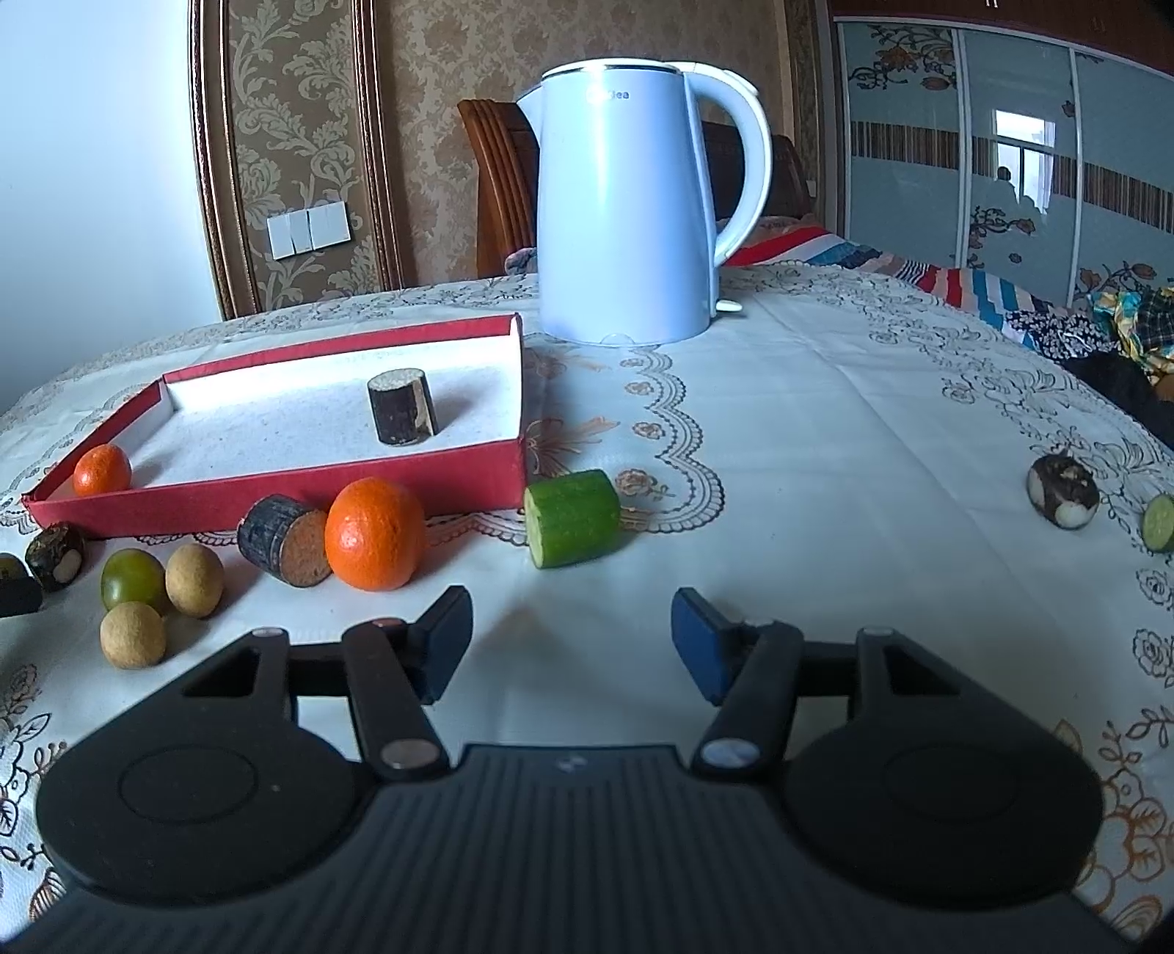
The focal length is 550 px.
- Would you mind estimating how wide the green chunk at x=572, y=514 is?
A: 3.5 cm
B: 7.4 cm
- A
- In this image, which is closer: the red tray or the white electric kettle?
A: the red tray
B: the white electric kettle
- A
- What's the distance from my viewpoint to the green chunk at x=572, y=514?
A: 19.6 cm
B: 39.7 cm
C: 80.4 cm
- A
